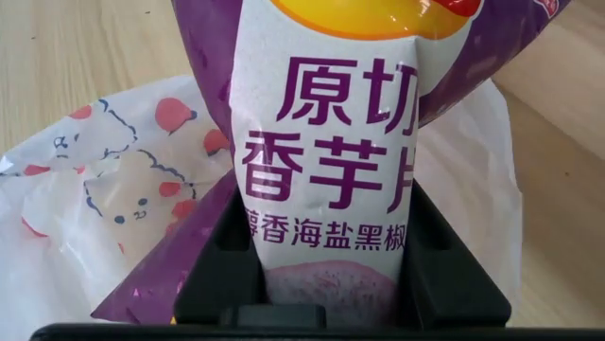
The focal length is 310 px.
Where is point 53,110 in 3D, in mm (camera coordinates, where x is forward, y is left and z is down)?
(301, 244, -59)

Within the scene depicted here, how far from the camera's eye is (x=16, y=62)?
0.340 metres

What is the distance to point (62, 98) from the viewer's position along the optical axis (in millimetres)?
311

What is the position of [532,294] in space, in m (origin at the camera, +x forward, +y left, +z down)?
(0.238, -0.181, 0.097)

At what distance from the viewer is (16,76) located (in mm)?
325

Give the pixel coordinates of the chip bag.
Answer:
(330, 142)

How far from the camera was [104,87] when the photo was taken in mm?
327

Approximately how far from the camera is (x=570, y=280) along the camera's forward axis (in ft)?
0.807

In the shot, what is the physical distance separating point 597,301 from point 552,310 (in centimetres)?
3.9

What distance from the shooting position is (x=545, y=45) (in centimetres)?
28.5

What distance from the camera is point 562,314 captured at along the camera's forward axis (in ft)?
0.761

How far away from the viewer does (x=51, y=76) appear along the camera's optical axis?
32.9 cm
